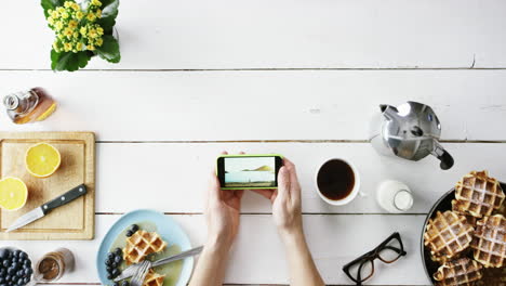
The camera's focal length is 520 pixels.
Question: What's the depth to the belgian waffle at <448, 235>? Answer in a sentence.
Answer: I'd say 0.995 m.

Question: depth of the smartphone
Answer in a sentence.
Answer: The smartphone sits about 1.032 m away.

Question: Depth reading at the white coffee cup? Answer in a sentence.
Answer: Its depth is about 1.052 m.

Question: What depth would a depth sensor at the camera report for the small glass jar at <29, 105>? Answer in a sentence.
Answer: That's 1.074 m.

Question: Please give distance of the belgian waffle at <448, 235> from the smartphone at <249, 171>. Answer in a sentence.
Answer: It comes to 0.400 m.

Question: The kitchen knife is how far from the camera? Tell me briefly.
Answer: Maybe 1.101 m.

